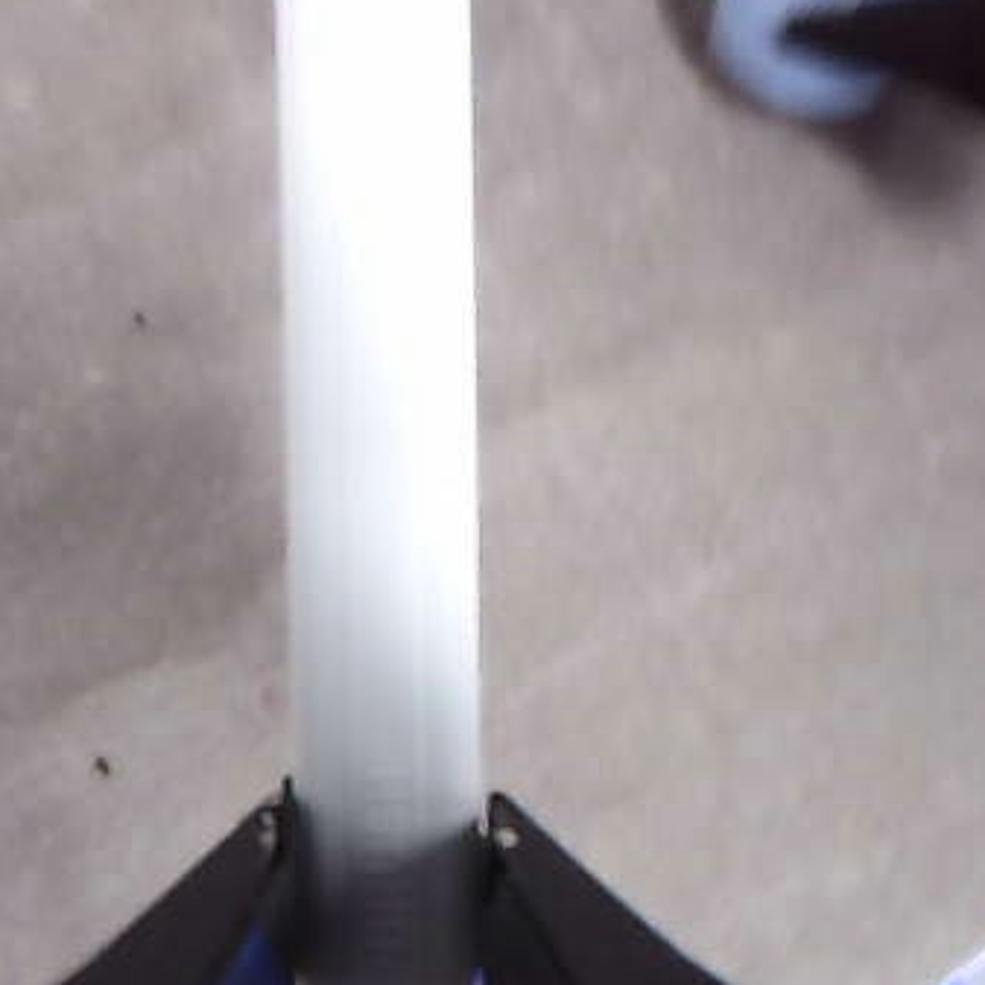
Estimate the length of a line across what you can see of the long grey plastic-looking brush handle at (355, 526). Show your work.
Actual size ~ 1.7 cm
Endpoints: (288, 528), (477, 524)
Size in the image = sqrt((477 - 288)**2 + (528 - 524)**2) = 189 px
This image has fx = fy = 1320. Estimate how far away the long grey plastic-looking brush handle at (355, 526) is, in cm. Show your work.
Distance = focal length * actual size / size in the image = 1320 * 1.7 / 189 = 11.9 cm
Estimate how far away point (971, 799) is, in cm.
33.5
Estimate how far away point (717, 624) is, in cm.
34.4
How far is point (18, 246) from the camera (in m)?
0.359
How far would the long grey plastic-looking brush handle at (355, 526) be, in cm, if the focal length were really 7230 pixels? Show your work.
Distance = focal length * actual size / size in the image = 7230 * 1.7 / 189 = 65.0 cm
